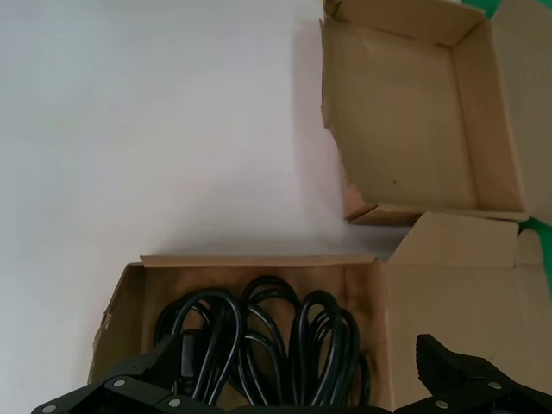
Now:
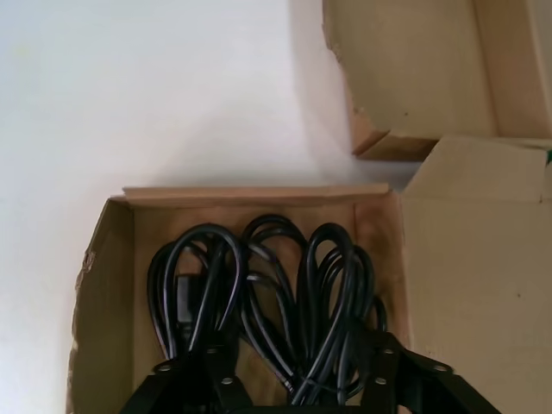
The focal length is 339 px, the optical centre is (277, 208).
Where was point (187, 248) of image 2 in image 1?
[192, 308]
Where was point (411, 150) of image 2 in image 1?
[398, 219]
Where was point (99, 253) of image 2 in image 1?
[115, 311]
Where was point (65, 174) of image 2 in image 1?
[86, 233]
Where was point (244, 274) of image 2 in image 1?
[243, 333]
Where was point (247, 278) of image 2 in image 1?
[246, 336]
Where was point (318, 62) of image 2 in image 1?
[317, 134]
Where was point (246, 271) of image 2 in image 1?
[244, 330]
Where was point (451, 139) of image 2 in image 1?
[431, 215]
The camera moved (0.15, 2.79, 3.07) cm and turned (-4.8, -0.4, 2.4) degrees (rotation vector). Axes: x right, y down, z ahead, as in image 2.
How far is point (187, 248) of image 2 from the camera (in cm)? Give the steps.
Same point in image 1: (192, 308)
Lens distortion: small
Without the rotation = (192, 308) rotated by (4.8, 0.4, -2.4) degrees = (200, 281)
Parallax in y = 281 - 248 = 33 px
Pixels from centre = 281 - 208 = 73 px
Depth = (focal length × move down - pixels from centre × move ahead) / parallax = (339 × 2.79 - 73 × 3.07) / 33 = (945.81 - 224.11) / 33 = 721.7 / 33 = 21.9 cm
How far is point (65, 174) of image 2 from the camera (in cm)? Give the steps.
Same point in image 1: (86, 233)
Lens distortion: small
Without the rotation = (86, 233) rotated by (4.8, 0.4, -2.4) degrees = (90, 212)
Parallax in y = 212 - 174 = 38 px
Pixels from centre = 212 - 208 = 4 px
Depth = (focal length × move down - pixels from centre × move ahead) / parallax = (339 × 2.79 - 4 × 3.07) / 38 = (945.81 - 12.28) / 38 = 933.53 / 38 = 24.6 cm
